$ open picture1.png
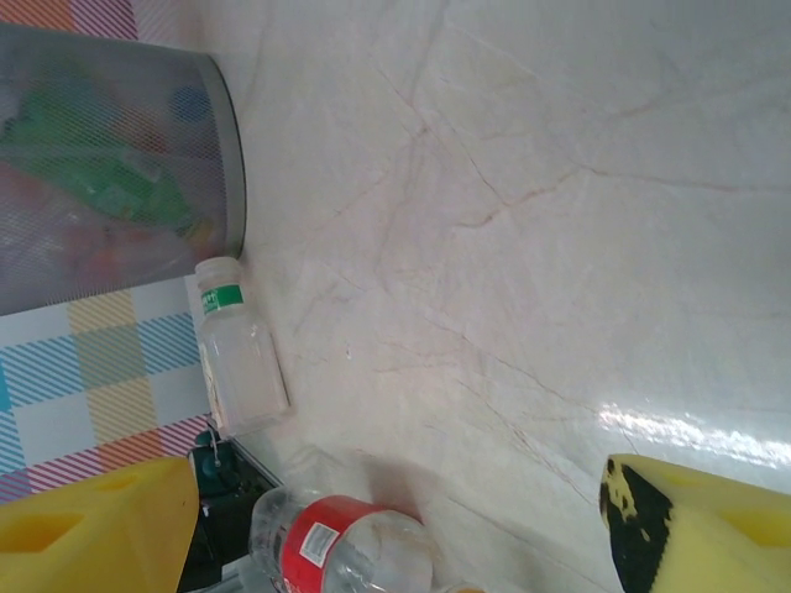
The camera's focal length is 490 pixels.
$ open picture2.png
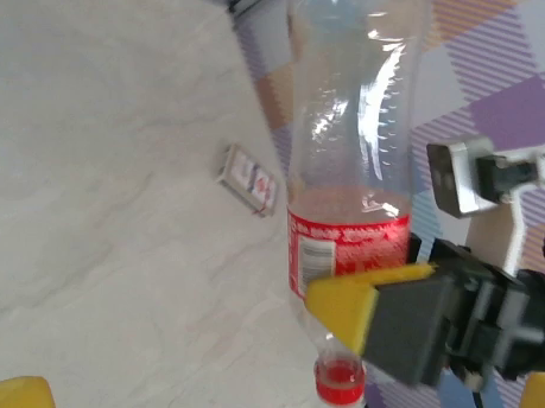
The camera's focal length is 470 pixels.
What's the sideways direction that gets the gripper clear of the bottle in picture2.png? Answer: left
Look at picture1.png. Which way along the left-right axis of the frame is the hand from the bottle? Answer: right
